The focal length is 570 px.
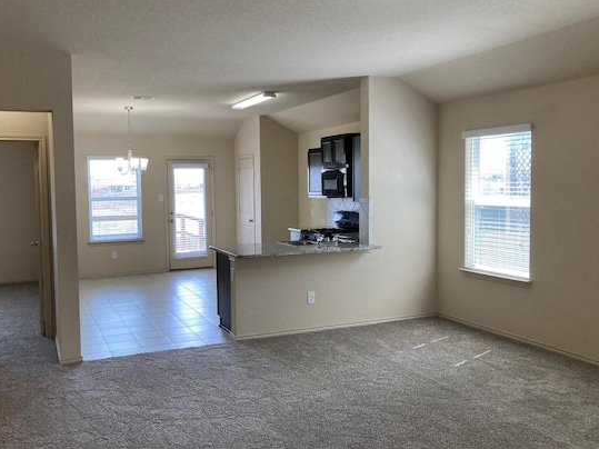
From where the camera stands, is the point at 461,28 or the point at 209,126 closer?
the point at 461,28

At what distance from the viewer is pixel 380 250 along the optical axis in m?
5.85

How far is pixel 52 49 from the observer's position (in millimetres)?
4263

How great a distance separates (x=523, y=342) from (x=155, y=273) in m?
6.07

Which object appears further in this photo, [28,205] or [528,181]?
[28,205]

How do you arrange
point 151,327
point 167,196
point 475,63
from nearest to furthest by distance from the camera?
point 475,63
point 151,327
point 167,196

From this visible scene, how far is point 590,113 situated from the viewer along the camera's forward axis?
14.8 ft

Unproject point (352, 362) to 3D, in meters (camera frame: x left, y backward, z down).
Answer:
(-0.43, -4.66, 1.12)

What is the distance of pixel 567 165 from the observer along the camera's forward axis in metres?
4.70

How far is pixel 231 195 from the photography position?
10.1 metres

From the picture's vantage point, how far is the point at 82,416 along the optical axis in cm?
361

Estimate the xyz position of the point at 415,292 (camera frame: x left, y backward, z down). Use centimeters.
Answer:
(-122, -608, 72)

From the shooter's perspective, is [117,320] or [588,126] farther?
[117,320]

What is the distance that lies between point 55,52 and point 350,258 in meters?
3.23

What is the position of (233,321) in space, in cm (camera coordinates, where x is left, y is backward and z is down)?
(62, -538, 92)

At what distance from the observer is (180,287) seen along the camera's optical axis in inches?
318

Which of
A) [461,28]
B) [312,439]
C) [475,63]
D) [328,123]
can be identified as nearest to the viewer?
[312,439]

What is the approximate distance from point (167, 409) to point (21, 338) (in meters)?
2.54

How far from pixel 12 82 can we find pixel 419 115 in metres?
3.79

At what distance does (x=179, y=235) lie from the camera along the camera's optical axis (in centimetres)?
973

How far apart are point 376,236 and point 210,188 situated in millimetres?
4784

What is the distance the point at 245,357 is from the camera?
482 centimetres

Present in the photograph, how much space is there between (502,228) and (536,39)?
1.81 metres
